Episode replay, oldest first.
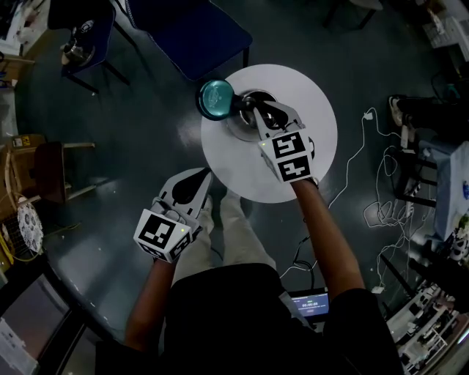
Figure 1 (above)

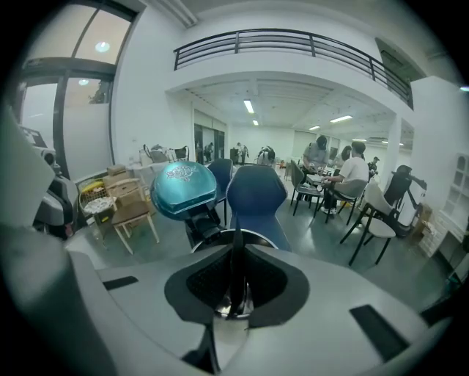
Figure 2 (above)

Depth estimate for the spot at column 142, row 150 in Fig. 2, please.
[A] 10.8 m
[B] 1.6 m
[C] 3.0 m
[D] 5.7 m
B
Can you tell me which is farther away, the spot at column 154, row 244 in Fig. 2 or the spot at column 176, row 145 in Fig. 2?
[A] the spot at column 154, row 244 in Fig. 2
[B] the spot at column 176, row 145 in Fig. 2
B
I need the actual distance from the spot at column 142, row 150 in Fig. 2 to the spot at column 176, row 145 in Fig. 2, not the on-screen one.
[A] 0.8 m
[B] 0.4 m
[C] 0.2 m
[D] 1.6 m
D
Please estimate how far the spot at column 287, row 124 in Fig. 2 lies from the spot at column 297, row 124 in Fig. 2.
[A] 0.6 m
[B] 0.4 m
A
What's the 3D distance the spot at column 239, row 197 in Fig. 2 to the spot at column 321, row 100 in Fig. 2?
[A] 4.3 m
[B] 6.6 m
A
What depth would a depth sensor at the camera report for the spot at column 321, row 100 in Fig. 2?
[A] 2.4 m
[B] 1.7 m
A
